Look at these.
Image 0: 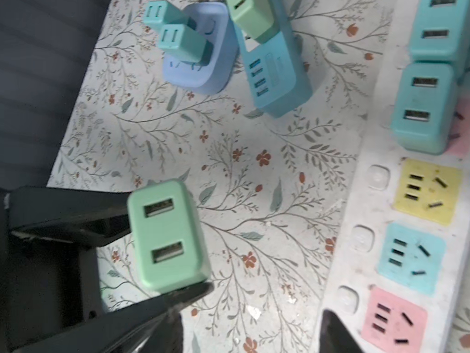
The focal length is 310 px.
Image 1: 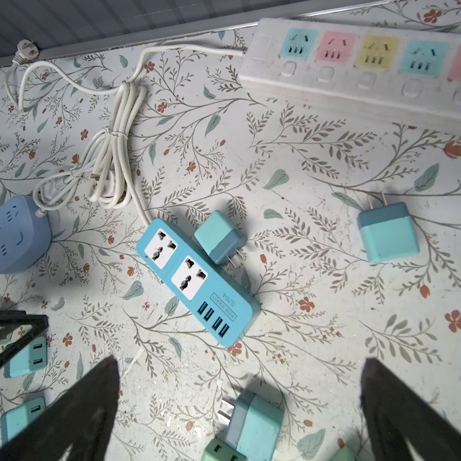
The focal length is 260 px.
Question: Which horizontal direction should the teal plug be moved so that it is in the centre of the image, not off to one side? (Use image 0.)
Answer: right

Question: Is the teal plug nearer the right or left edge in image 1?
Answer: left

